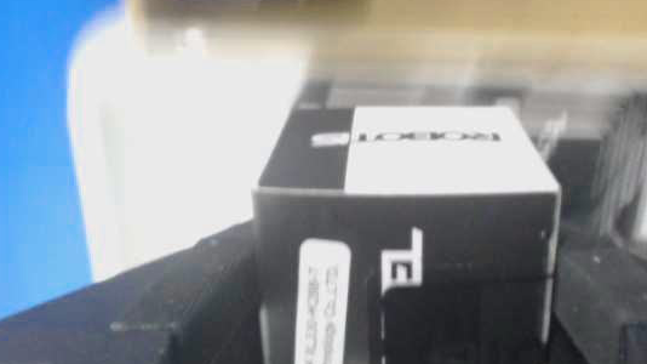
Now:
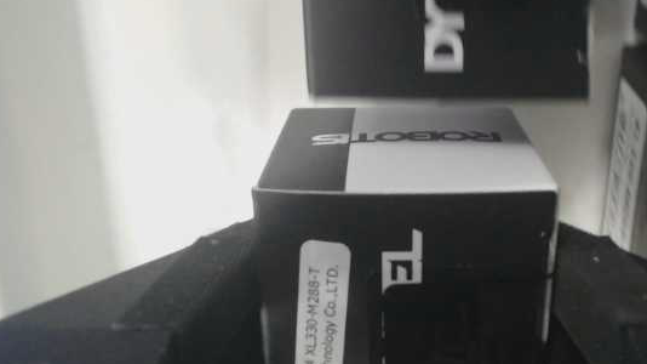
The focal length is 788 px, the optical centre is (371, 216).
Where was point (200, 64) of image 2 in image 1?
[238, 215]
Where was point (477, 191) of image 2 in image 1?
moved
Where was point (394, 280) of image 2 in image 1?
moved
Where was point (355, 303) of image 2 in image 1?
moved
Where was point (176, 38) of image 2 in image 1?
[226, 201]
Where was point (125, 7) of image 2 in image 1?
[199, 186]
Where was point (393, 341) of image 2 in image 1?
moved
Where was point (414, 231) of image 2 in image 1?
moved
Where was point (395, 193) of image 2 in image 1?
moved
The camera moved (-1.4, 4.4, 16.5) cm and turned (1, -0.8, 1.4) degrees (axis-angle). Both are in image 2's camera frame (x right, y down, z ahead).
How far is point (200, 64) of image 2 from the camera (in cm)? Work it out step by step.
Match in image 1: (238, 215)
Lens distortion: small
Corrected for the turn = (238, 215) rotated by (-1, 0.8, -1.4) degrees = (249, 232)
Parallax in y = 232 - 64 = 168 px
Pixels from centre = 232 - 216 = 16 px
Depth = (focal length × move down - pixels from centre × move ahead) / parallax = (788 × 4.4 - 16 × 16.5) / 168 = (3467.2 - 264) / 168 = 3203.2 / 168 = 19.1 cm
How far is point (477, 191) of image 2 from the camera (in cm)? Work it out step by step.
Match in image 1: it moved, so can't triangulate
Estimated depth ≈ 12.0 cm
